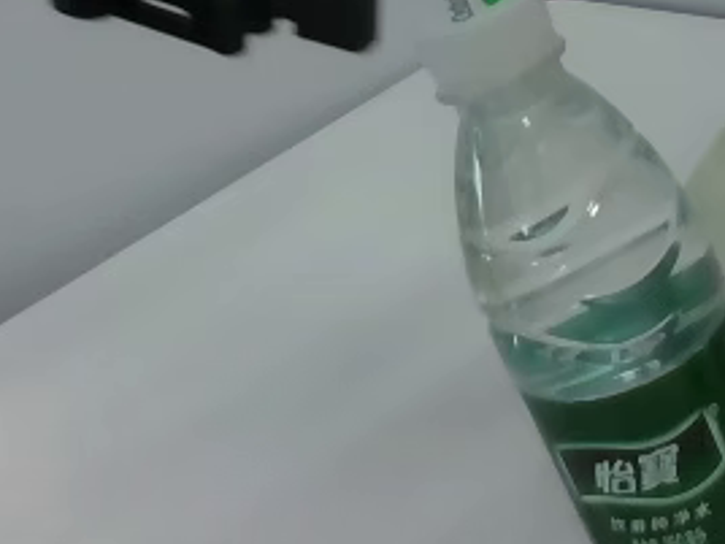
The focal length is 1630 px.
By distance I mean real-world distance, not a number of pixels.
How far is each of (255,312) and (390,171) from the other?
0.121m

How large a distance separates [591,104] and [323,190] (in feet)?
1.501

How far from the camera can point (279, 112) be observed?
0.939 meters

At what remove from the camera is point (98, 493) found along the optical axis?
660 millimetres

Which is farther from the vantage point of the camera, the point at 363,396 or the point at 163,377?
the point at 163,377

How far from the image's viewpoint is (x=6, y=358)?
0.834m

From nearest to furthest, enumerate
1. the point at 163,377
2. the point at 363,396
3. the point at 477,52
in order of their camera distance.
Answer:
the point at 477,52, the point at 363,396, the point at 163,377

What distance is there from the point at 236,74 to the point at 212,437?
31.8 cm

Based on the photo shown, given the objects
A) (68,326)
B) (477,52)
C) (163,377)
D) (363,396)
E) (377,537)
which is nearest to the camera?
(477,52)

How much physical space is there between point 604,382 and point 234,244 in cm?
45.6

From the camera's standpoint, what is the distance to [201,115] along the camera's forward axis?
3.023ft

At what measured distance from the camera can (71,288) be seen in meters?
0.880

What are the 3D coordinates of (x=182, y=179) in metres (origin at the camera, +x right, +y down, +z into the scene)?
(-0.102, -0.052, 0.929)

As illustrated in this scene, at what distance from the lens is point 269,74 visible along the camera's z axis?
929 mm

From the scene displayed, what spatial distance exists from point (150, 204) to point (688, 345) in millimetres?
568

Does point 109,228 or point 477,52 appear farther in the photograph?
point 109,228

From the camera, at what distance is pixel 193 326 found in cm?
76.7

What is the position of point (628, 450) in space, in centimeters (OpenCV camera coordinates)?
(6.5, 4.3, 40.5)

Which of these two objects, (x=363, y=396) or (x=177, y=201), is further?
(x=177, y=201)

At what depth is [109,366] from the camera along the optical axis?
767 millimetres

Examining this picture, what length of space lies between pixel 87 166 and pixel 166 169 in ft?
0.147

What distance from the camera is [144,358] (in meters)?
0.756

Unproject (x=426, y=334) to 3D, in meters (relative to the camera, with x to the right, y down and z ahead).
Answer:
(0.025, 0.025, 0.655)
